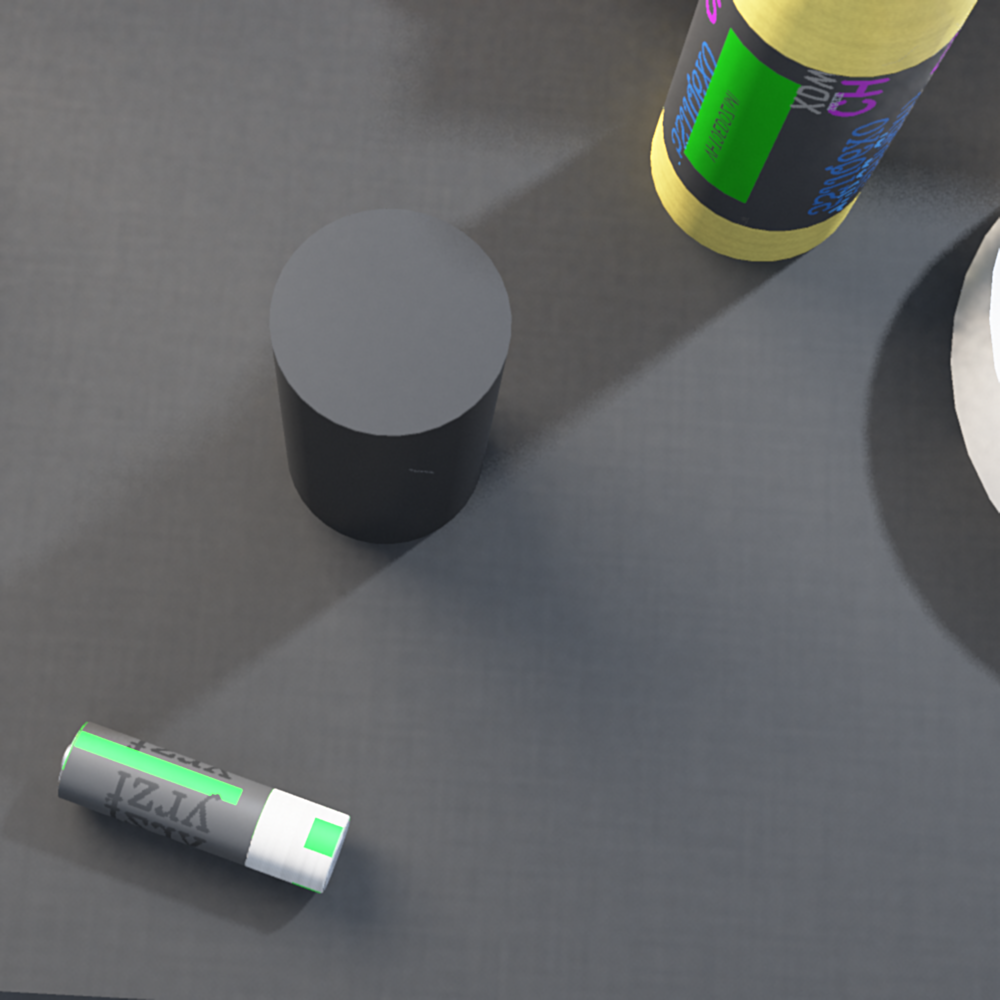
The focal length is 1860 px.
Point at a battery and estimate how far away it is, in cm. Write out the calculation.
Position in the image: (202, 806)
Endpoints: (64, 755), (337, 855)
Apparent size = sqrt((337 - 64)^2 + (855 - 755)^2) = 291 px
True size: about 5.0 cm
Distance = focal length * true size / apparent size = 1860 * 5.0 / 291 = 32.0 cm
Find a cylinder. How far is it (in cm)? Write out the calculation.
Position in the image: (388, 371)
Endpoints: (278, 391), (505, 360)
Apparent size = sqrt((505 - 278)^2 + (391 - 360)^2) = 229 px
True size: about 3.7 cm
Distance = focal length * true size / apparent size = 1860 * 3.7 / 229 = 30.1 cm
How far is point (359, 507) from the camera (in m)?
0.33
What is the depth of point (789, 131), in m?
0.32
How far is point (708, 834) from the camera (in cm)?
34.2
